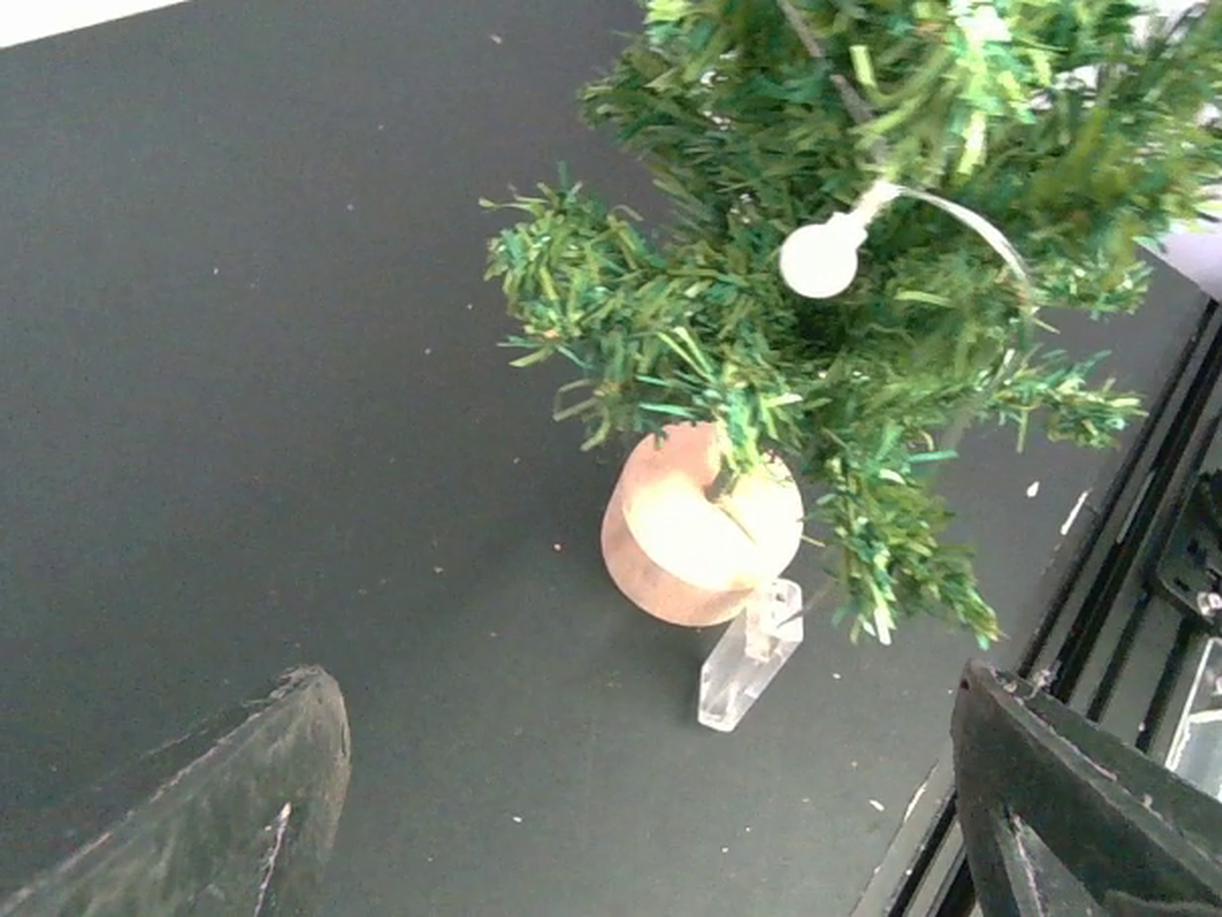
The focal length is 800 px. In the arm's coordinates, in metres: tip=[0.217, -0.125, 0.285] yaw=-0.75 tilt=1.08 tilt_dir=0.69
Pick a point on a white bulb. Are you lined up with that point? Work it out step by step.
White bulb: at (820, 254)
Spot straight below the gripper: (491, 908)
Error right in the image ≈ 0.038 m
Error up in the image ≈ 0.103 m
Image right, in the arm's axes = (cos(yaw), sin(yaw)) = (cos(-0.75), sin(-0.75)) = (0.732, -0.682)
Image up, in the arm's axes = (-sin(yaw), cos(yaw)) = (0.682, 0.732)
Move = error right × image right + error up × image up = 0.038 × (0.732, -0.682) + 0.103 × (0.682, 0.732) = (0.098, 0.049) m
New position = tip + move = (0.217, -0.125) + (0.098, 0.049) = (0.315, -0.076) m
Length of the move = √(0.098² + 0.049²) = 0.110 m
Lined up (within 0.02 m)? 0.110 ≥ 0.02, so no
